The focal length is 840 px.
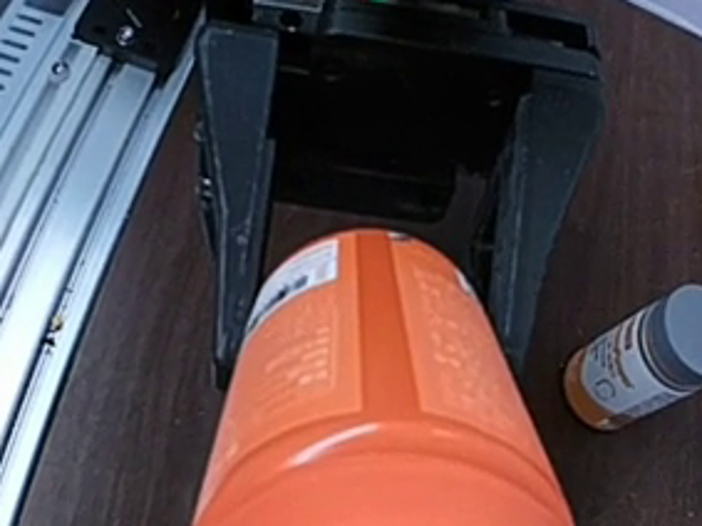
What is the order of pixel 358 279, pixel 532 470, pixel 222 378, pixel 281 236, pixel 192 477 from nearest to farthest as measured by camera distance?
pixel 532 470, pixel 358 279, pixel 222 378, pixel 192 477, pixel 281 236

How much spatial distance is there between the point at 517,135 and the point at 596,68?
1.15 inches

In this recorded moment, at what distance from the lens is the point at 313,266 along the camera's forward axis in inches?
6.23

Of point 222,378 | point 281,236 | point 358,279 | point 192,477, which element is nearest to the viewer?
point 358,279

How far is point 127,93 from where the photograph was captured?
0.493 meters

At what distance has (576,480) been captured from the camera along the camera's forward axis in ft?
1.536

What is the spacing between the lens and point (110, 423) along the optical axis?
41.1 cm

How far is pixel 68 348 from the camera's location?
0.418 metres

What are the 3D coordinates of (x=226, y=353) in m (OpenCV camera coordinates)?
(-0.025, 0.018, 0.167)

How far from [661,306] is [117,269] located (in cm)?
28.8

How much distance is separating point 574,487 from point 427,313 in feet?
1.232

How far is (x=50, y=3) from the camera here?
0.505 metres

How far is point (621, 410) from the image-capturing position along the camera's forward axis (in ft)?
1.479

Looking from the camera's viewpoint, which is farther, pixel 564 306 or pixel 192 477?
pixel 564 306

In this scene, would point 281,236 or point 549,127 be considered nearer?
point 549,127

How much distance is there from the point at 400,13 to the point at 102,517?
298mm

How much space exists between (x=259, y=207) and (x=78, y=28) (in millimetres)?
378

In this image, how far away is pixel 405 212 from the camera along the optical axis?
0.236 metres

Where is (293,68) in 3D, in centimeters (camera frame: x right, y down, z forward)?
(-1.4, -4.7, 20.0)

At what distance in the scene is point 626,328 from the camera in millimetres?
434

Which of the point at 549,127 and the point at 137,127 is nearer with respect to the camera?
the point at 549,127

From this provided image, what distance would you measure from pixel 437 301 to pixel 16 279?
0.346m

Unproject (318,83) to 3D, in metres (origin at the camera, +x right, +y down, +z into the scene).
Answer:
(-0.008, -0.044, 0.203)
